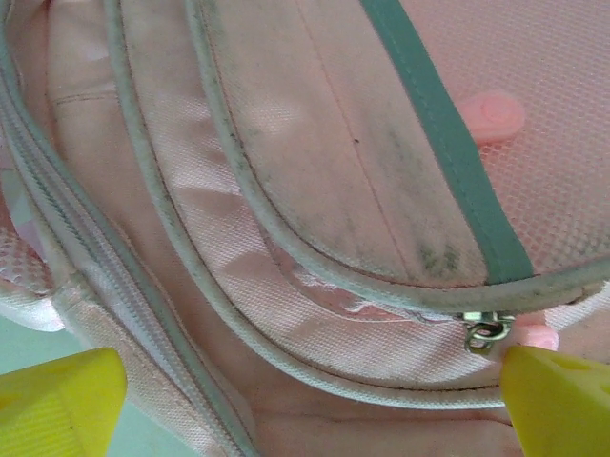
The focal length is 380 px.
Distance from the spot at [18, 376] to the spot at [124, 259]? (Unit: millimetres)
48 millimetres
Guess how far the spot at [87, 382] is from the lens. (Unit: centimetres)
8.0 centimetres
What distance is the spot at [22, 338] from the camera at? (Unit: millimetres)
158 millimetres
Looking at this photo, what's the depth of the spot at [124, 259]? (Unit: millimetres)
120 millimetres
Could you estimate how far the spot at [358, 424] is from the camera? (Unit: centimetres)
12.7 centimetres
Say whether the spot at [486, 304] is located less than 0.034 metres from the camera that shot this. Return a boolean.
false
